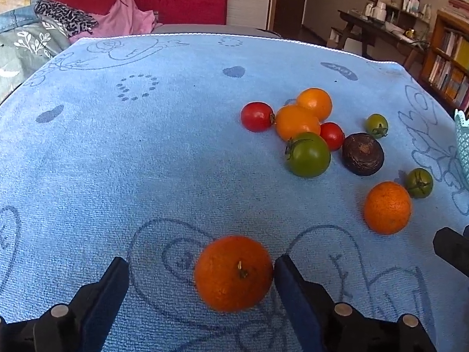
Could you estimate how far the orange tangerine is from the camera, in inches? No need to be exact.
About 4 inches
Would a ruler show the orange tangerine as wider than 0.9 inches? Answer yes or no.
Yes
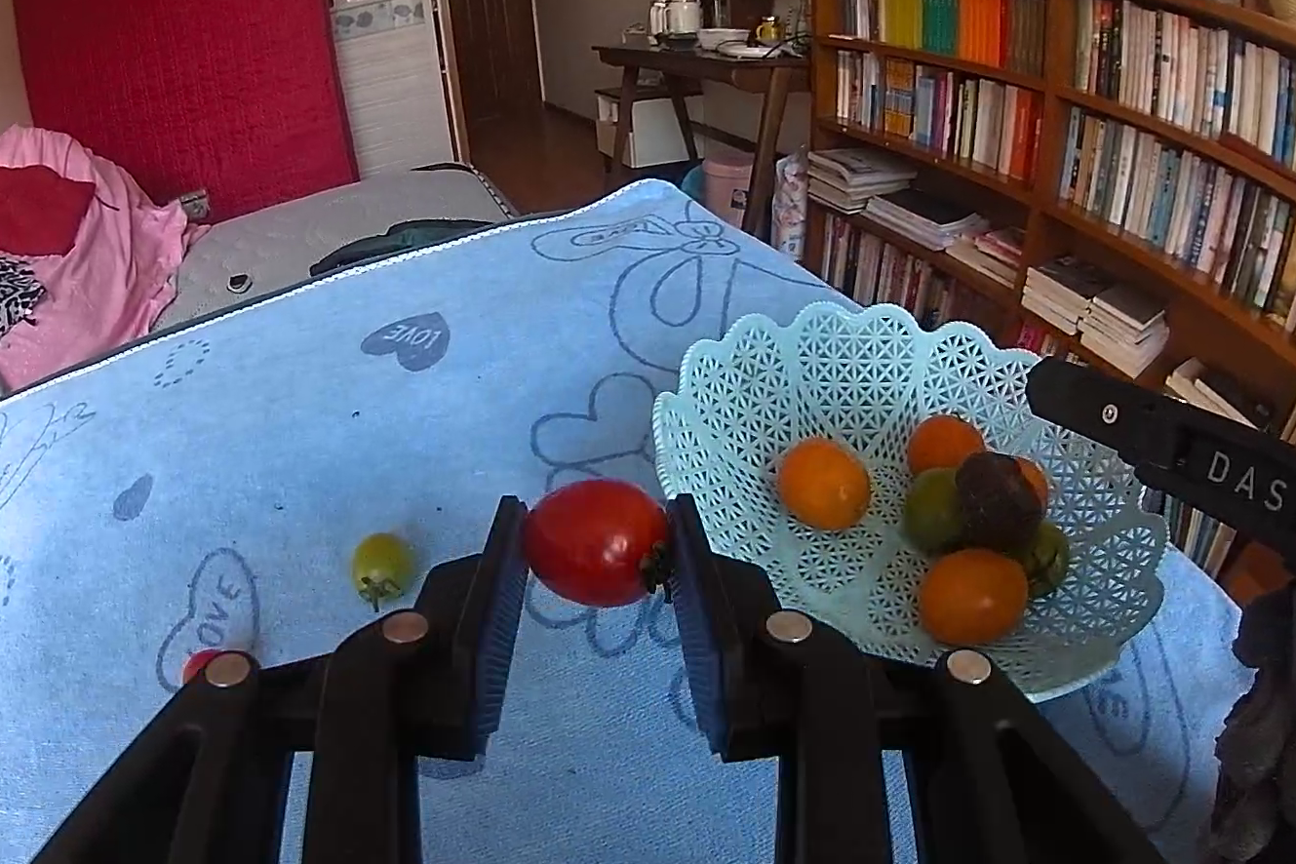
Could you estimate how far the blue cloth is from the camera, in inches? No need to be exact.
About 13 inches
